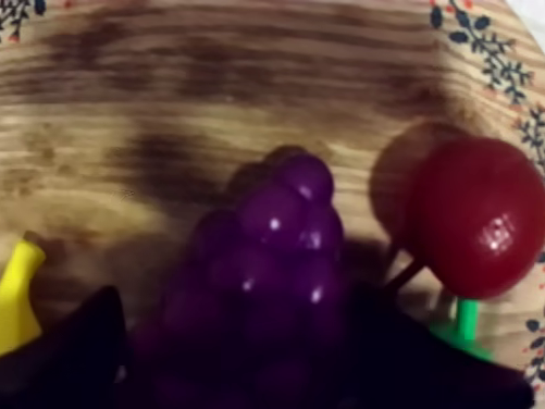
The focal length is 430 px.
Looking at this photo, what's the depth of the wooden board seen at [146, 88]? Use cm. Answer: About 12.6 cm.
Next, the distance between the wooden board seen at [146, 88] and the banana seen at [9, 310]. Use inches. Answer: Roughly 3.4 in.
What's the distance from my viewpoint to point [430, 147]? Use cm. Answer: 13.2 cm from the camera.
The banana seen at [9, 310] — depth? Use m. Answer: 0.116 m.
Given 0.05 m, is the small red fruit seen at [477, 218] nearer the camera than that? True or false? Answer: False.
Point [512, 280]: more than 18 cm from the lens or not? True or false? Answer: False.
